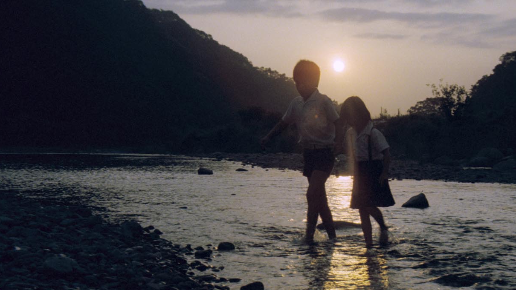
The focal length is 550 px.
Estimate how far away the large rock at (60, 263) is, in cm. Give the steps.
Opposite edges: (47, 258), (76, 269)
Real span ~ 22.2 cm
Span in pixels = sqrt((76 - 47)**2 + (269 - 258)**2) = 31 px
Distance = focal length * real span / span in pixels = 550 * 22.2 / 31 = 393.9 cm
